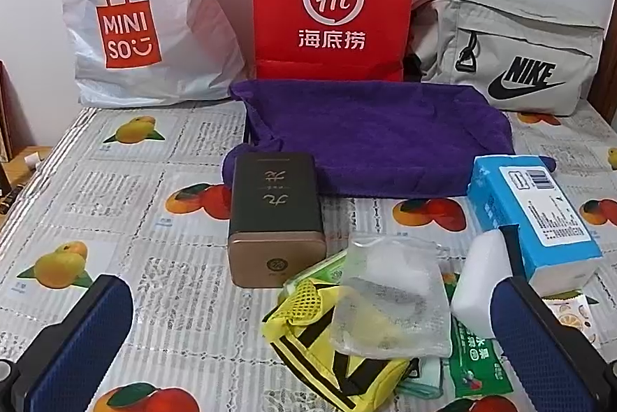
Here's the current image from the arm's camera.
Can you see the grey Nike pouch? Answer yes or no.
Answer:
yes
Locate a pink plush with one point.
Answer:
not in this picture
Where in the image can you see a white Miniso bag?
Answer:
(142, 1)
